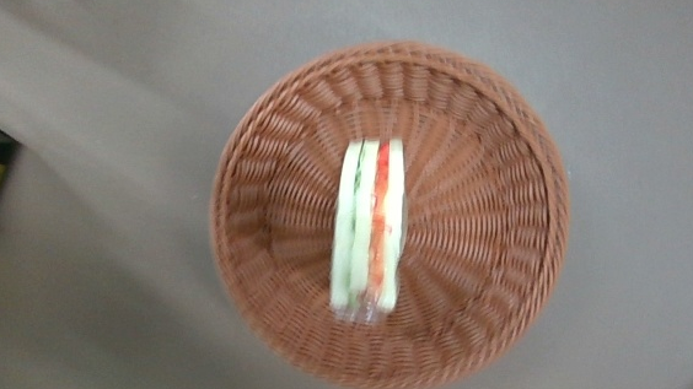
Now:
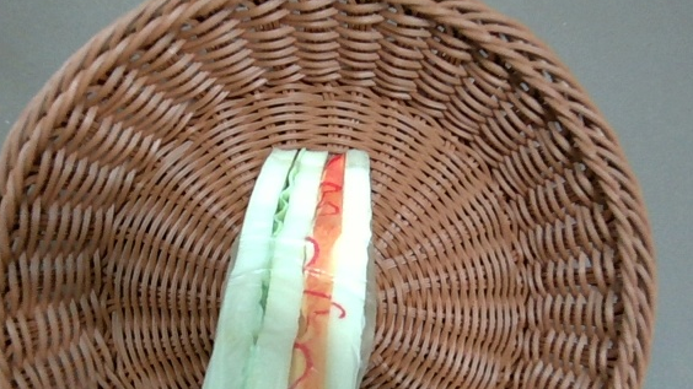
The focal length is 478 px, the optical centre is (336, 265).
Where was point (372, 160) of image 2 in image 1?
[405, 141]
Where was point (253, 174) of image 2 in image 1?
[340, 158]
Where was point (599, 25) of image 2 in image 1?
[547, 31]
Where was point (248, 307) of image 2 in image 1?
[347, 231]
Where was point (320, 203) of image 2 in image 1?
[376, 173]
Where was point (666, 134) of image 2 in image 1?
[598, 96]
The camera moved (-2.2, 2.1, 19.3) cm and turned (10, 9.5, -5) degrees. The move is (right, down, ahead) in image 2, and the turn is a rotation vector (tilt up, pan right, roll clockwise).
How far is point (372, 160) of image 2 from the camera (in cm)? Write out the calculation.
Match in image 1: (405, 141)
Lens distortion: small
Corrected for the turn = (405, 141) rotated by (-10, -9.5, 5) degrees = (331, 231)
Disparity in y = 231 - 160 = 71 px
Pixels from centre = 231 - 265 = -34 px
Depth = (focal length * move down - pixels from centre * move ahead) / disparity = (478 * 2.1 - (-34) * 19.3) / 71 = (1003.8 - (-656.2)) / 71 = 1660 / 71 = 23.4 cm
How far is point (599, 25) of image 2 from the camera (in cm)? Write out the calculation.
Match in image 1: (547, 31)
Lens distortion: small
Corrected for the turn = (547, 31) rotated by (-10, -9.5, 5) degrees = (462, 150)
Disparity in x = 462 - 599 = -137 px
Pixels from centre = 462 - 336 = 126 px
Depth = (focal length * move right - pixels from centre * move ahead) / disparity = (478 * (-2.2) - 126 * 19.3) / (-137) = (-1051.6 - 2431.8) / (-137) = -3483.4 / (-137) = 25.4 cm
